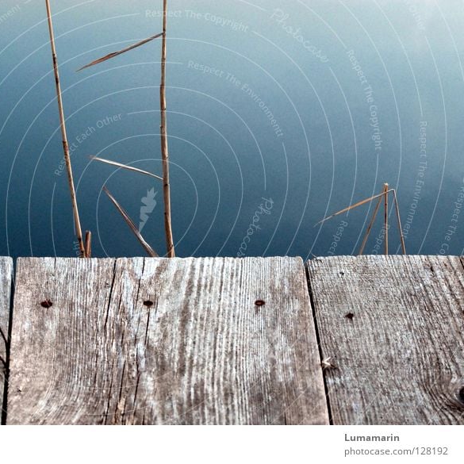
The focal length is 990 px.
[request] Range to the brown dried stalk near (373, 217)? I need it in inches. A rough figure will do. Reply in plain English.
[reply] The brown dried stalk near (373, 217) sits 39 in from the camera.
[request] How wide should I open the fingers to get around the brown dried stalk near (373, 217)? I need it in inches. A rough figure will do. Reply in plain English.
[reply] A grasp on the brown dried stalk near (373, 217) requires a jaw opening of about 3 in.
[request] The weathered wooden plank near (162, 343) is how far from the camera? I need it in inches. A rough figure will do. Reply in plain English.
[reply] From where the picture was taken, the weathered wooden plank near (162, 343) is about 29 in away.
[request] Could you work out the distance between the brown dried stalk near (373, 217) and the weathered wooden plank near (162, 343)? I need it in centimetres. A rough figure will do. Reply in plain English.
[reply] Measured in 3D, the distance from the brown dried stalk near (373, 217) to the weathered wooden plank near (162, 343) is 35 cm.
